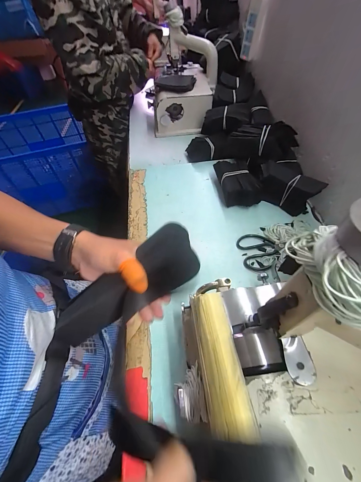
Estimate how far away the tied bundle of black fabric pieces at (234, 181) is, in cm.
65.4
